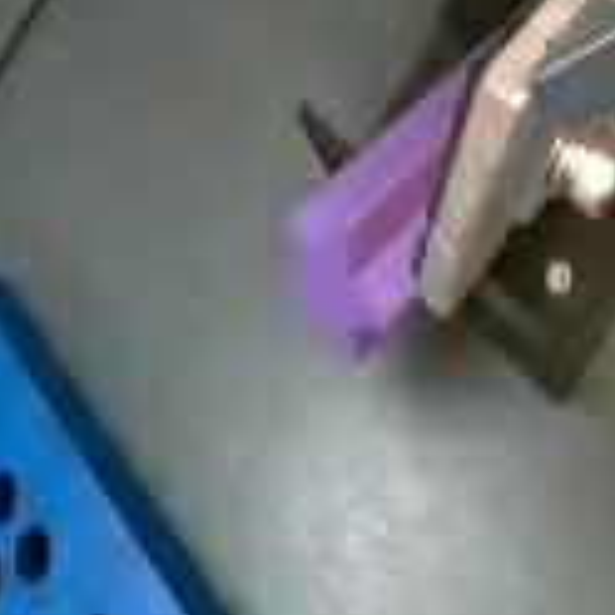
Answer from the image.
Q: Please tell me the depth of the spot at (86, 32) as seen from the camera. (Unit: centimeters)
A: 43.6 centimeters.
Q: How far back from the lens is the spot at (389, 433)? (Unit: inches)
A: Looks like 13.9 inches.
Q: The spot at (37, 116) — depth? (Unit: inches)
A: Depth: 17.1 inches.
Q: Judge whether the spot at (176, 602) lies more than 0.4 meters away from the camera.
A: No.
